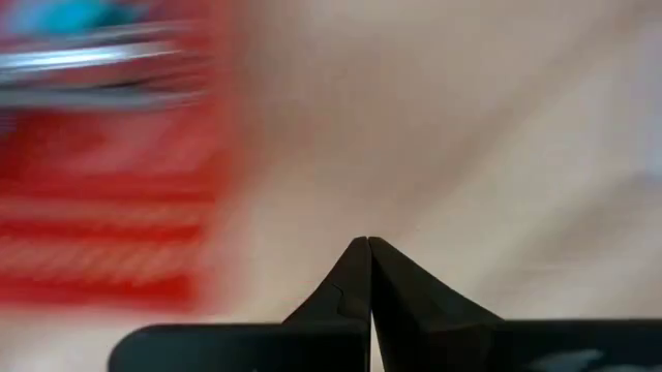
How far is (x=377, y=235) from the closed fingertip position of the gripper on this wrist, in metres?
0.03

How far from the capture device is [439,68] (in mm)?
115

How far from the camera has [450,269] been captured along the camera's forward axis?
5.44 inches

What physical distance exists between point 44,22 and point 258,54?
0.07 meters

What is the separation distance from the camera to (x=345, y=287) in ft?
0.23

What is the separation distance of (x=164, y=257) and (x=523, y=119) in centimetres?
15.2

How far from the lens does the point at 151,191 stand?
0.13 meters

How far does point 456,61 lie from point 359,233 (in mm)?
73

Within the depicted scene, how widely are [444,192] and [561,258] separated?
56 mm

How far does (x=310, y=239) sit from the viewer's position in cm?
13.9

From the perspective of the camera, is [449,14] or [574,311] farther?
[574,311]

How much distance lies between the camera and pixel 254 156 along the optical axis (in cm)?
12.9

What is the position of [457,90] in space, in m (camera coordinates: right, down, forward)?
(0.043, -0.035, 0.117)

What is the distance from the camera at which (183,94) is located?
4.79 inches

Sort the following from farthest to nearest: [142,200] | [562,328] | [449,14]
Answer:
[142,200] > [449,14] > [562,328]

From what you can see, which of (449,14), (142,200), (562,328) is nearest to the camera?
(562,328)

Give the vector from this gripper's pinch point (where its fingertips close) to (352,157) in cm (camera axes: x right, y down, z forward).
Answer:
(-0.3, -3.1, 1.7)

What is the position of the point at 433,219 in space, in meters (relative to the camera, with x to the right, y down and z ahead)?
(0.039, 0.012, 0.132)

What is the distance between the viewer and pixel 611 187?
123mm

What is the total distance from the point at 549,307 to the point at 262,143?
137 millimetres

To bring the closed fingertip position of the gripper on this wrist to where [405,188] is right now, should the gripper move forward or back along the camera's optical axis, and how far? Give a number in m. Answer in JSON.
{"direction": "forward", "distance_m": 0.019}

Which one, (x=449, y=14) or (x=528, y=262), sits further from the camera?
(x=528, y=262)

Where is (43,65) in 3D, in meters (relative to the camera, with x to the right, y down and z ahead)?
(-0.102, -0.044, 0.116)

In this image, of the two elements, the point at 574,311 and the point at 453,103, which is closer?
the point at 453,103

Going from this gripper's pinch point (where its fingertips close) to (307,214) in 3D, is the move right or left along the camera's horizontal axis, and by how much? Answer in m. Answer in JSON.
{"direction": "left", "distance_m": 0.021}

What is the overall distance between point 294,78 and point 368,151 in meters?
0.04

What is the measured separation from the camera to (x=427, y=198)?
12.9 cm
